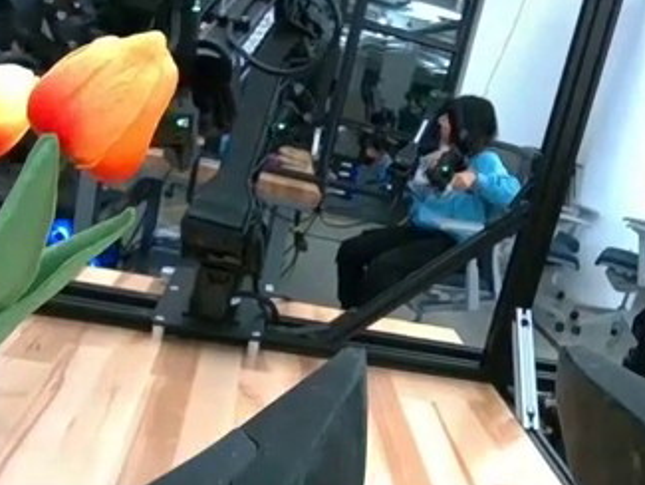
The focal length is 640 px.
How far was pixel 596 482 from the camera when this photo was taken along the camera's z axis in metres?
0.084

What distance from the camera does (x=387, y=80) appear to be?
4373mm

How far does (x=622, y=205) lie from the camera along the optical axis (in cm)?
417.5

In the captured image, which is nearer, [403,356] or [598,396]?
[598,396]

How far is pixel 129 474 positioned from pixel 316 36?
1.493 feet

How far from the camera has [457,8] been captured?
14.602ft

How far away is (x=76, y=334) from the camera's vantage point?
0.721 m

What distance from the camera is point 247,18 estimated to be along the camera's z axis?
0.635 m

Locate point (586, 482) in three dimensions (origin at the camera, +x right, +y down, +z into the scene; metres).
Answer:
(0.038, 0.034, 0.087)

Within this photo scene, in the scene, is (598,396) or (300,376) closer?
(598,396)

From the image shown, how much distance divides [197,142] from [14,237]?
1.150 ft

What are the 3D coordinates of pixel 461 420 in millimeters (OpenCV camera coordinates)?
(156, 199, 699)

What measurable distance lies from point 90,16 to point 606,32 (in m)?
0.557

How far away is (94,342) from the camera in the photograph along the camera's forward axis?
70.7 centimetres

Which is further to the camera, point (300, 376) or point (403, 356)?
point (403, 356)

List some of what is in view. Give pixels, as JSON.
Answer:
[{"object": "seated person", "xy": [447, 199]}]

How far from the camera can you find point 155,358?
0.702 meters

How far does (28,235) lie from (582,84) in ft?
2.234
